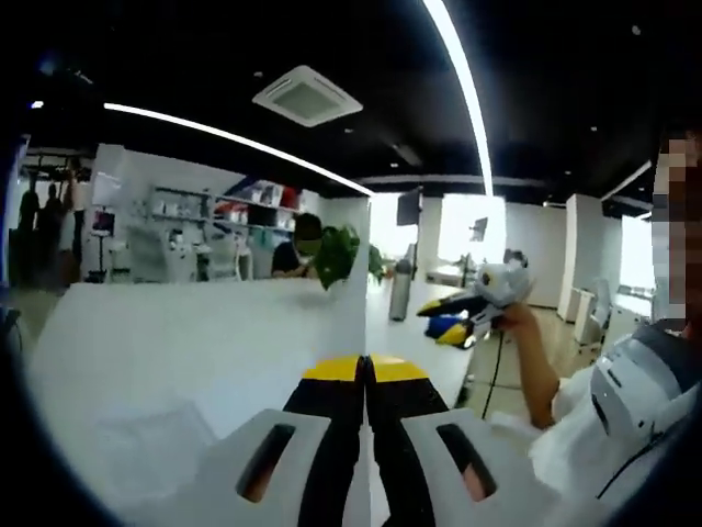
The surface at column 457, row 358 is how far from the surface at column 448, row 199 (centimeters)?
~543.8 centimeters
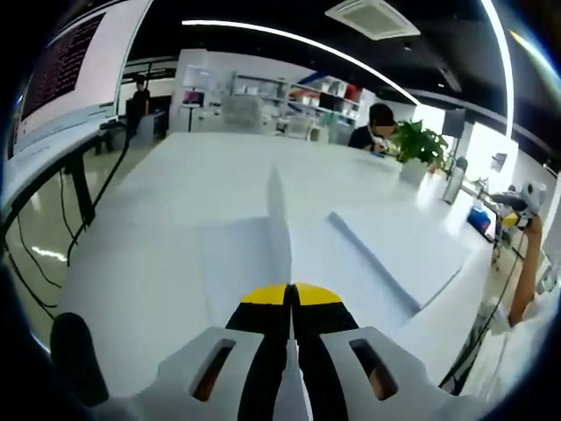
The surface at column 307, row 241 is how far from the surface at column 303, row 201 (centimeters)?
~12.5 centimeters
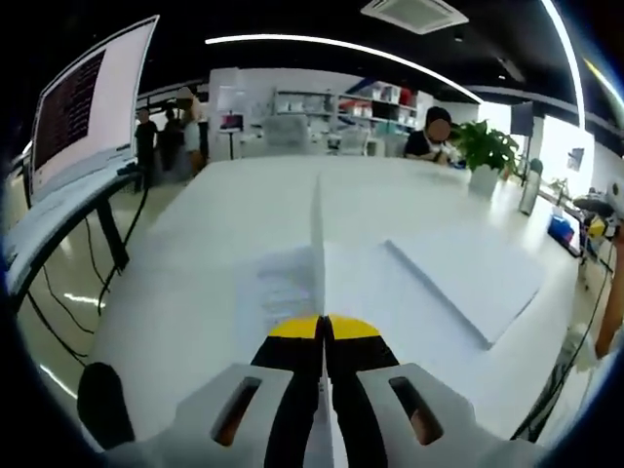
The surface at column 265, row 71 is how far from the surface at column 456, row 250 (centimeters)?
~545.7 centimeters
